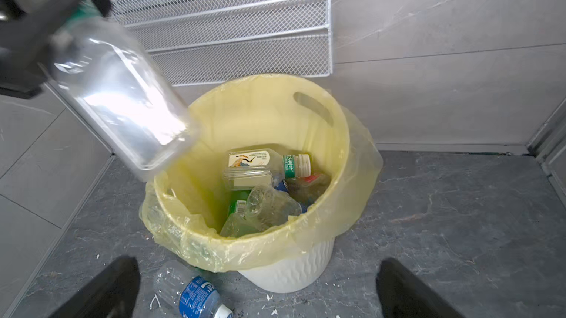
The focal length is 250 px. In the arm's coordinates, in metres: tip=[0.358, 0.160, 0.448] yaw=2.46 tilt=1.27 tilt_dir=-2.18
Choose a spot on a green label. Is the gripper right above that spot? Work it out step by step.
Green label: pixel (288, 160)
Where the gripper would land: below the picture
Offset right in the picture ≈ 0.005 m
Offset up in the picture ≈ 0.255 m
Picture right, in the arm's axes = (cos(yaw), sin(yaw)) = (cos(2.46), sin(2.46)) = (-0.777, 0.630)
Picture up, in the arm's axes = (-sin(yaw), cos(yaw)) = (-0.630, -0.777)
Move = offset right × picture right + offset up × picture up = 0.005 × (-0.777, 0.630) + 0.255 × (-0.630, -0.777) = (-0.165, -0.195) m
New position = tip + move = (0.358, 0.160) + (-0.165, -0.195) = (0.193, -0.035) m
Distance to move = √((-0.165)² + (-0.195)²) = 0.255 m
Lined up (within 0.02 m)? 0.255 ≥ 0.02, so no
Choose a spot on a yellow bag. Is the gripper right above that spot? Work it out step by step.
Yellow bag: pixel (261, 109)
Where the gripper would land: below the picture
Offset right in the picture ≈ -0.029 m
Offset up in the picture ≈ 0.306 m
Picture right, in the arm's axes = (cos(yaw), sin(yaw)) = (cos(2.46), sin(2.46)) = (-0.777, 0.630)
Picture up, in the arm's axes = (-sin(yaw), cos(yaw)) = (-0.630, -0.777)
Move = offset right × picture right + offset up × picture up = -0.029 × (-0.777, 0.630) + 0.306 × (-0.630, -0.777) = (-0.170, -0.256) m
New position = tip + move = (0.358, 0.160) + (-0.170, -0.256) = (0.188, -0.096) m
Distance to move = √((-0.170)² + (-0.256)²) = 0.307 m
Lined up (within 0.02 m)? 0.307 ≥ 0.02, so no
